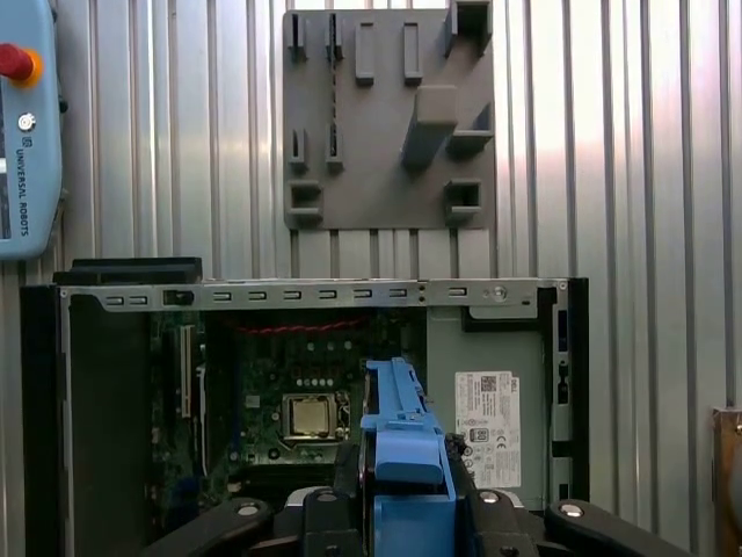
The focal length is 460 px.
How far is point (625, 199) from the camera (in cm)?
45.7
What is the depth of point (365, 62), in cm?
44.0
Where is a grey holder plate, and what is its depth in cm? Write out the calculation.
Location: (406, 157)
Edges: (284, 116), (492, 114)
Apparent size = √((492 - 284)² + (116 - 114)²) = 208 px
Physical size ≈ 19.9 cm
Depth = focal length · physical size / apparent size = 460 · 19.9 / 208 = 44.0 cm
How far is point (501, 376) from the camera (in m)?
0.302
